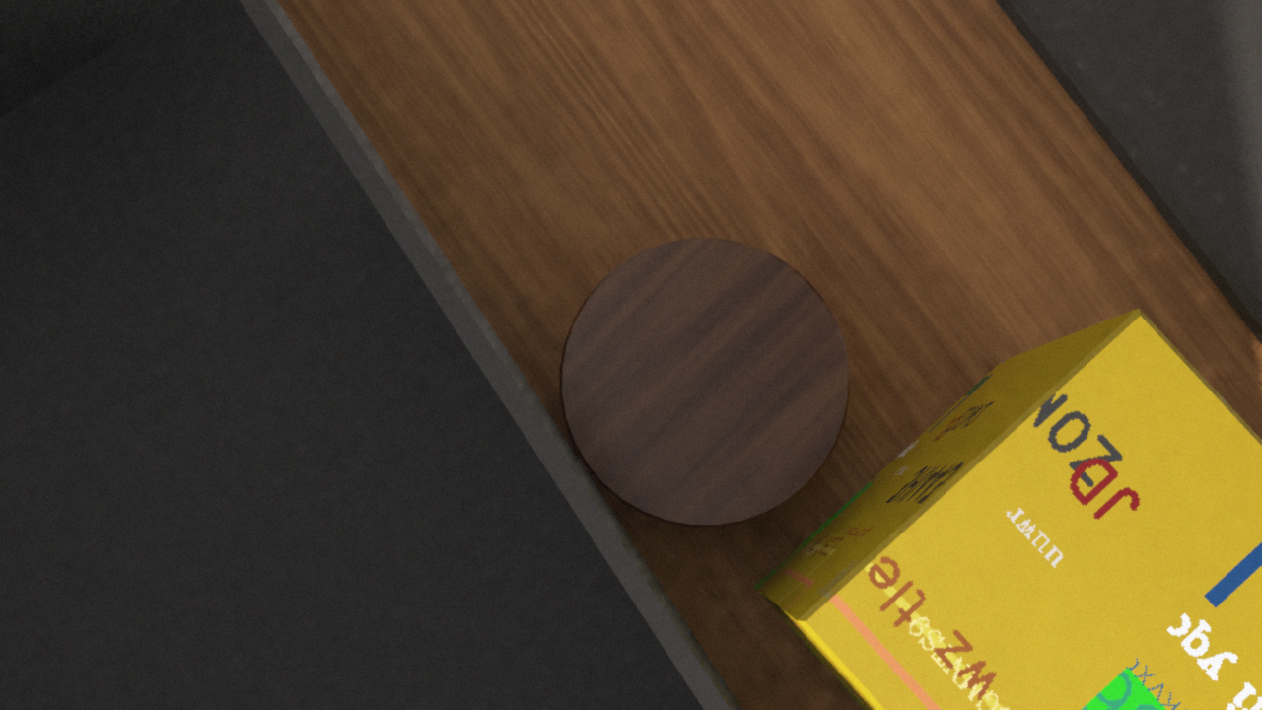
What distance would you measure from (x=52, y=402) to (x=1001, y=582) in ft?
0.608

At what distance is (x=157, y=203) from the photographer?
331mm

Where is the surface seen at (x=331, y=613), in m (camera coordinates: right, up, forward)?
(-0.056, -0.048, 0.325)

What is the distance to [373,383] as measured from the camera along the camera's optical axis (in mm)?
328

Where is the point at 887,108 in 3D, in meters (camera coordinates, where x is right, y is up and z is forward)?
(0.049, 0.047, 0.335)

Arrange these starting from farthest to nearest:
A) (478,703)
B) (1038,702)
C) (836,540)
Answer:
(478,703) → (836,540) → (1038,702)

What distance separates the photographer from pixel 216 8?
1.097 feet

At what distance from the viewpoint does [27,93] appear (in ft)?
1.083

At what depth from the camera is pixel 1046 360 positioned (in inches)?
10.72

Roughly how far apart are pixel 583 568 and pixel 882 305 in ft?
0.248

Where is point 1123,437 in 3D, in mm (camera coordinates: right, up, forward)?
(67, -11, 237)

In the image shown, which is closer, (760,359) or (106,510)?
(760,359)

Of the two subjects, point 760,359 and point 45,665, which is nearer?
point 760,359

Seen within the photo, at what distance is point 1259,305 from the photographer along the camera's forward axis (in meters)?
0.322

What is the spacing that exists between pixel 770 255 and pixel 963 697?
0.309 feet

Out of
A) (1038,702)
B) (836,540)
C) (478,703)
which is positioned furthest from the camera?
(478,703)

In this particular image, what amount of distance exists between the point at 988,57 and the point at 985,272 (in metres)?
0.042

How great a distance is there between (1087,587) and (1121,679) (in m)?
0.013

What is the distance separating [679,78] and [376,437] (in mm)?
90

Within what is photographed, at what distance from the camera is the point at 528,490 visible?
1.071ft

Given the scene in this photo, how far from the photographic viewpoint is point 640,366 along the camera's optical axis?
11.80 inches

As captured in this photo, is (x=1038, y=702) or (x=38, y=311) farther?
(x=38, y=311)

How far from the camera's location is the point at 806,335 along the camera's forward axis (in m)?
0.300
